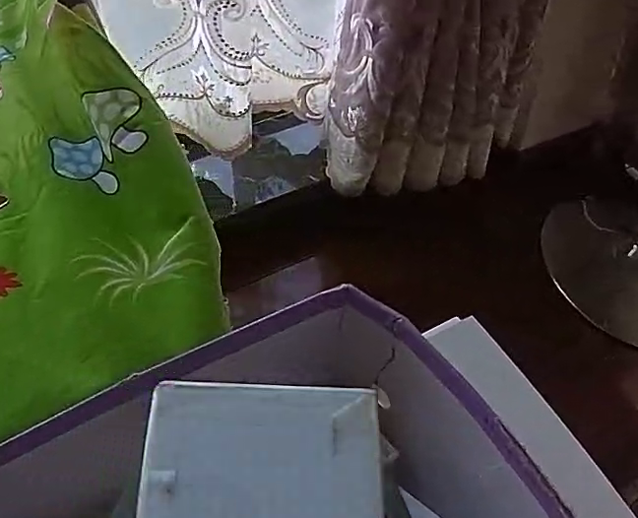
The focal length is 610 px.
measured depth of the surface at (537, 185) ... 1385 mm.
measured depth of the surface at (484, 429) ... 277 mm.
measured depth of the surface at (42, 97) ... 412 mm.
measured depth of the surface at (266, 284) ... 1114 mm.
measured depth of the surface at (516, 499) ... 267 mm.
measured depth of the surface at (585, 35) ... 1186 mm.
